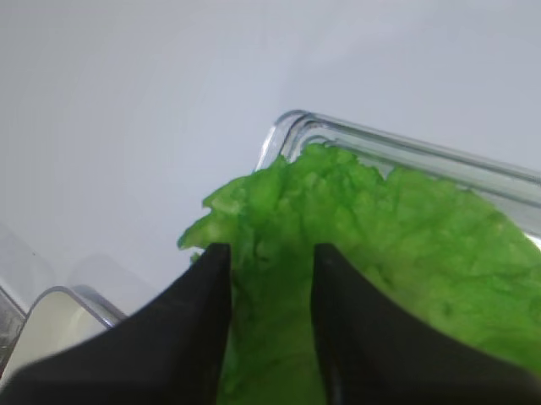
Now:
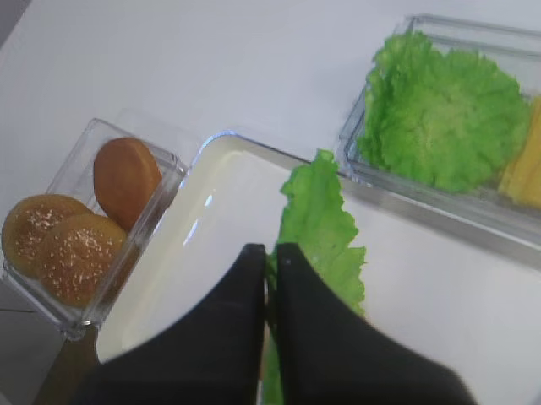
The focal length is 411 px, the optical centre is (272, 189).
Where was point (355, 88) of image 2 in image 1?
hidden
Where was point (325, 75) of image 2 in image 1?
[215, 180]
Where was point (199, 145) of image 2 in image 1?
[53, 285]
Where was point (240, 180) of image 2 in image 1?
hidden
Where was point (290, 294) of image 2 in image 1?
on the gripper
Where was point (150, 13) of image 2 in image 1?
[20, 72]
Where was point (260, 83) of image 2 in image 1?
[132, 187]
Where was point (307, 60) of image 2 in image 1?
[193, 151]
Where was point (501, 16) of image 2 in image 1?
[505, 73]
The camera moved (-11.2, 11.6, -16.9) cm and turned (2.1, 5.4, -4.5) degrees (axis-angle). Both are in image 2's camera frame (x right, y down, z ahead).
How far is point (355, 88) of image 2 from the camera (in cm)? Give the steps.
In image 1: hidden, so can't triangulate
Estimated depth ~ 40.0 cm
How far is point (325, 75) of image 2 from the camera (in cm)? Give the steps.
In image 1: (215, 180)
Lens distortion: small
Corrected for the turn = (215, 180) rotated by (-2.1, -5.4, 4.5) degrees = (175, 189)
Shift in x = 175 - 325 = -150 px
Pixels from centre = 175 - 272 = -97 px
Depth = (focal length * move right - pixels from centre * move ahead) / shift = (411 * (-11.2) - (-97) * (-16.9)) / (-150) = (-4603.2 - 1639.3) / (-150) = -6242.5 / (-150) = 41.6 cm
